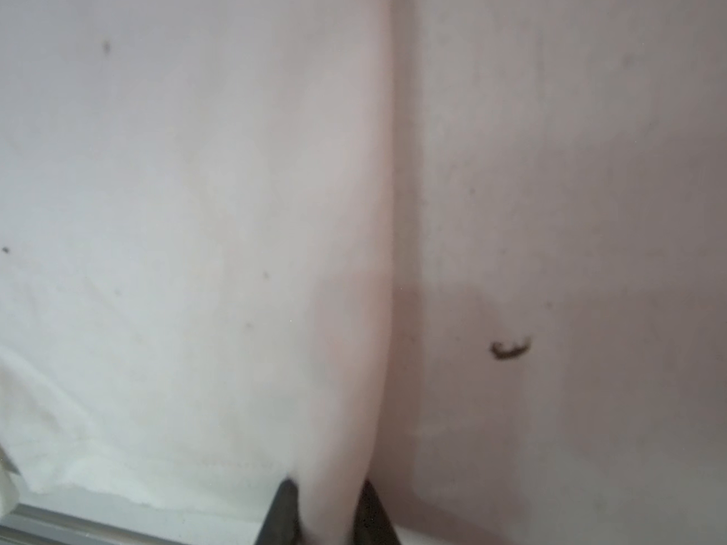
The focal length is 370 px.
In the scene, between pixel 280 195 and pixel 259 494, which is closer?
pixel 280 195

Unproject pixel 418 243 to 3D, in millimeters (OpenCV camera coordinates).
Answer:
(9, -5, 70)

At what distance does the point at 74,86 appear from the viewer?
6.6 cm

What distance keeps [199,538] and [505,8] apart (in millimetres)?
152

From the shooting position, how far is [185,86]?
6.2cm

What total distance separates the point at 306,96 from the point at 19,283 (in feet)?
0.274

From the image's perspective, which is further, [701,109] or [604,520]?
[604,520]

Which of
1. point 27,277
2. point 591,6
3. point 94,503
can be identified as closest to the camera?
point 591,6

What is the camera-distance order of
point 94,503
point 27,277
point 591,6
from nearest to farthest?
point 591,6 → point 27,277 → point 94,503

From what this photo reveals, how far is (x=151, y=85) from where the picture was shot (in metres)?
0.063

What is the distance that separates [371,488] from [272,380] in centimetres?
3.3

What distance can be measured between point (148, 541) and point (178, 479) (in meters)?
0.049

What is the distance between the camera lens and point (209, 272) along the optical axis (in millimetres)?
74

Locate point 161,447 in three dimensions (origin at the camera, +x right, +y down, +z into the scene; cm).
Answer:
(-5.6, 4.5, 9.7)

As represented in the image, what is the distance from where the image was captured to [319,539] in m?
0.076

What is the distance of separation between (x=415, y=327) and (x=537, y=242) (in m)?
0.026

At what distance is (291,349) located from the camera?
7.8 cm

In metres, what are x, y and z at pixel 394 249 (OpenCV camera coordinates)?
(0.005, -0.004, 0.070)

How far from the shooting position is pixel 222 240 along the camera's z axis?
7.1cm

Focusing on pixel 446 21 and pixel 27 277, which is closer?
pixel 446 21

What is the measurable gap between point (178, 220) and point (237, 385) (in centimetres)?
3.8

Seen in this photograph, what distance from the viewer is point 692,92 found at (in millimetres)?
57

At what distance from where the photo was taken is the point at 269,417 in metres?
0.086
